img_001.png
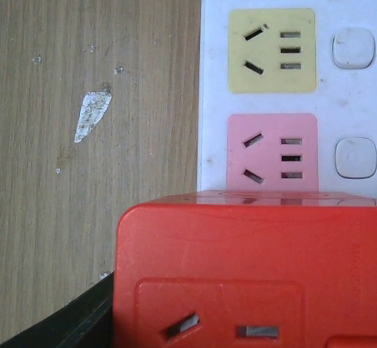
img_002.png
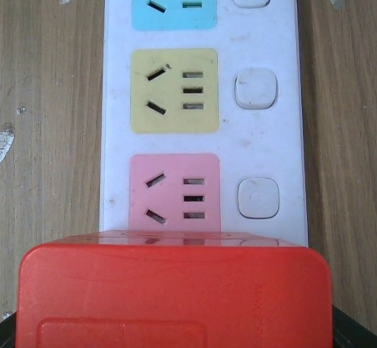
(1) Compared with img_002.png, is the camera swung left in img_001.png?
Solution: yes
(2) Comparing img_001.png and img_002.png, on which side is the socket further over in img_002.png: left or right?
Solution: left
